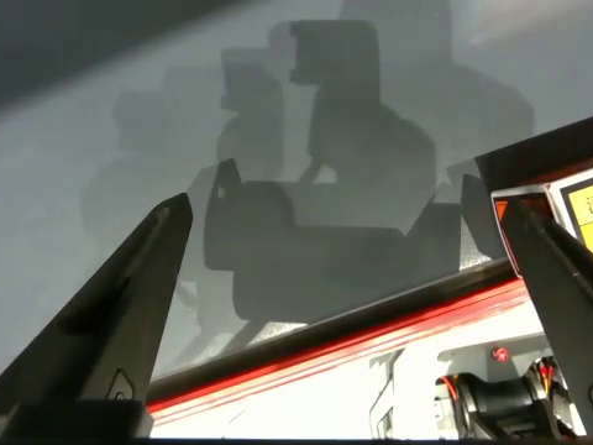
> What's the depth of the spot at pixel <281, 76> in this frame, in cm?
17 cm
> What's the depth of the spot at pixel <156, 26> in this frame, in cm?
18 cm
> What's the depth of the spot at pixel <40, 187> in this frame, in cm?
19 cm
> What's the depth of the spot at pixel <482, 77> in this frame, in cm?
16 cm
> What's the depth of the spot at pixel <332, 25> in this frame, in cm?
17 cm
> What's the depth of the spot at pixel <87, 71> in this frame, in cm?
19 cm
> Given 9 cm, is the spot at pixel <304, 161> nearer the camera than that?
no
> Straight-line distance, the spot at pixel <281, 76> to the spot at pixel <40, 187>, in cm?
12 cm
